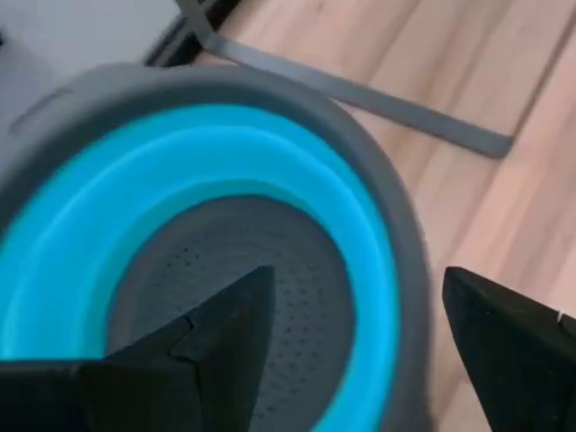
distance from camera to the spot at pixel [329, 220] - 184 millimeters
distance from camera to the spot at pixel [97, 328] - 219 millimeters
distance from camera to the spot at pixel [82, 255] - 207 millimeters
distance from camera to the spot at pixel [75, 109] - 184 millimeters
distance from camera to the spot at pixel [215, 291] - 219 millimeters
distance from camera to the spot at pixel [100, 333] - 219 millimeters
